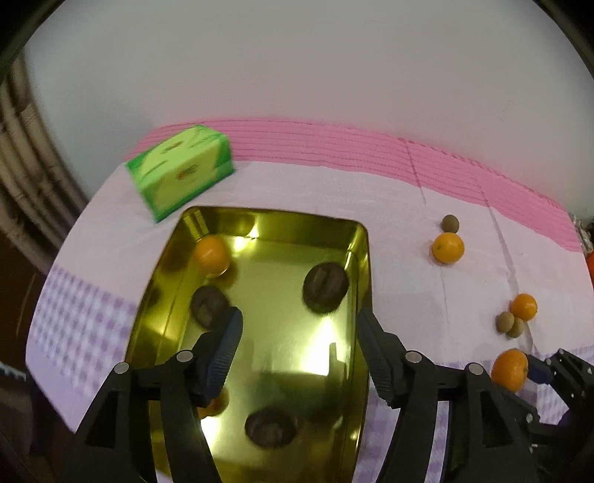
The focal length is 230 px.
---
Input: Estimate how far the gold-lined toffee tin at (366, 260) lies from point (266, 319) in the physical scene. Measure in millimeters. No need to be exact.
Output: 100
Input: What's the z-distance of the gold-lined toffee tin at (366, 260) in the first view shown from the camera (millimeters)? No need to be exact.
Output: 176
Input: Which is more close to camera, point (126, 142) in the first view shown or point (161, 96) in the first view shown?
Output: point (161, 96) in the first view shown
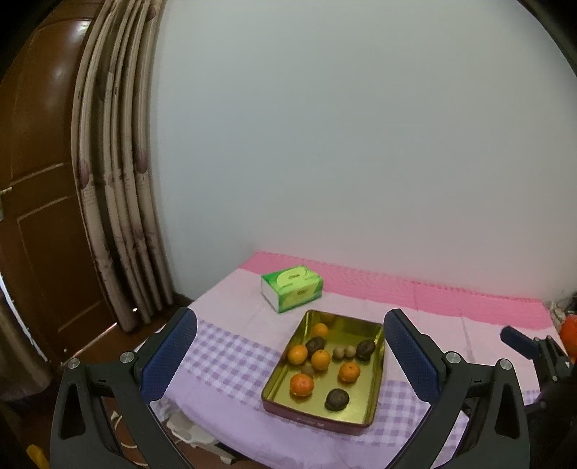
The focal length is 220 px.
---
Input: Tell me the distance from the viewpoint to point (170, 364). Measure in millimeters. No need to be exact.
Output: 74
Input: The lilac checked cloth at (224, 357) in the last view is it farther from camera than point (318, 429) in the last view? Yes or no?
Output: yes
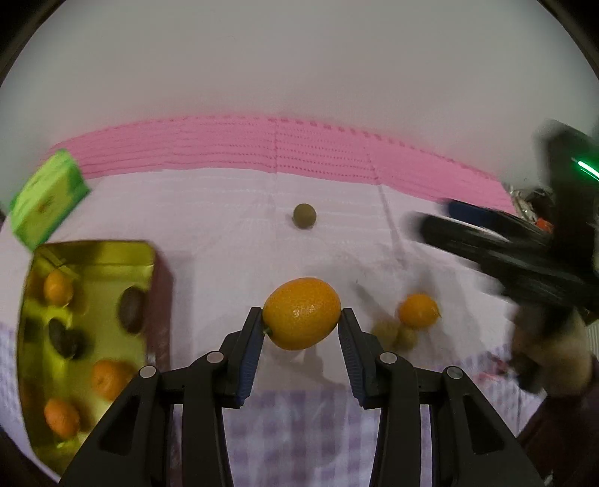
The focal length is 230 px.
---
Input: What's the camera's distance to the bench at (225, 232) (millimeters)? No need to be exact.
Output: 225
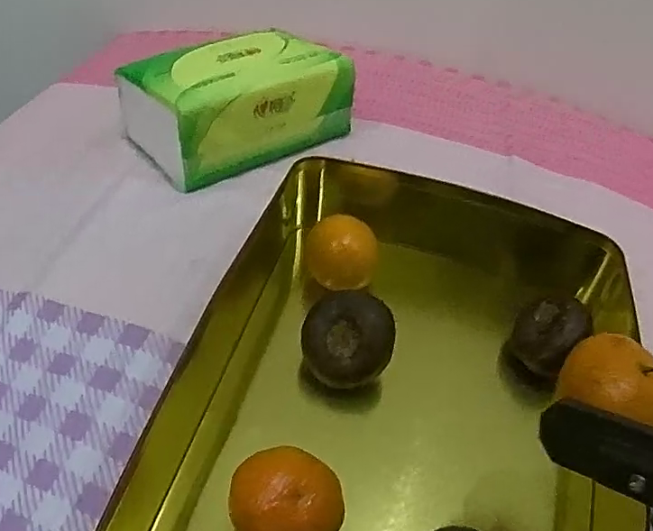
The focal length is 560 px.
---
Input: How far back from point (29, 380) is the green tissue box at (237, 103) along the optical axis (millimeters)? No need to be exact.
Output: 93
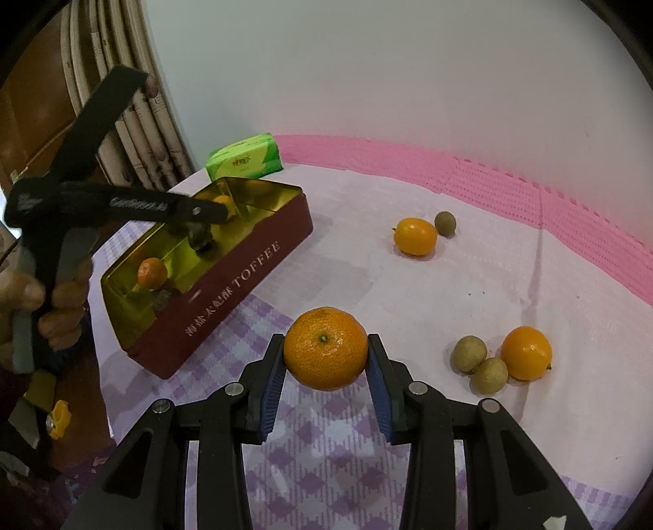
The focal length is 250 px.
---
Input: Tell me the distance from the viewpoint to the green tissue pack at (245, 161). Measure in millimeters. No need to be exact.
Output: 389
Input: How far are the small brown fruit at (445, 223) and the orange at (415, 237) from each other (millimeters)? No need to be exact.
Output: 49
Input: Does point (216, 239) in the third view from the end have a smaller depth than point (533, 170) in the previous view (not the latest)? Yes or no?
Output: yes
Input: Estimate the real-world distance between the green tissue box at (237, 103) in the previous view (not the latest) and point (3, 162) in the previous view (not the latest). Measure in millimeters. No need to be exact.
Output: 197
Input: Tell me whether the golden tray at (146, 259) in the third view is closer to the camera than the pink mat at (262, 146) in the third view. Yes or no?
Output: yes
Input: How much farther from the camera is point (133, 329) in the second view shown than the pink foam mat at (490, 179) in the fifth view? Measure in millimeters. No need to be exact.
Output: 676
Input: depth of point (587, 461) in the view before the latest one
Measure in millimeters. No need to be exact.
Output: 130
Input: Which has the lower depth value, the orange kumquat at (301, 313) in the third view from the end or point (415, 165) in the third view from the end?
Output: orange kumquat at (301, 313) in the third view from the end
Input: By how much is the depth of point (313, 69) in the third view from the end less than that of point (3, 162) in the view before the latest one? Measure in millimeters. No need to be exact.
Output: 98
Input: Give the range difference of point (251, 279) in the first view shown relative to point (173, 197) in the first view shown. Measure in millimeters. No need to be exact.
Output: -36
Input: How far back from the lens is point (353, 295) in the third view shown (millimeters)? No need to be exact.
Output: 217
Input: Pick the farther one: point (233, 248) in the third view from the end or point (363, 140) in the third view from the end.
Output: point (363, 140) in the third view from the end
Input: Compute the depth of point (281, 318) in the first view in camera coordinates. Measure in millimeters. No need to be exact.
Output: 196
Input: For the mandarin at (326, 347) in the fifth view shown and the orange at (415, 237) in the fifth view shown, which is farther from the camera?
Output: orange
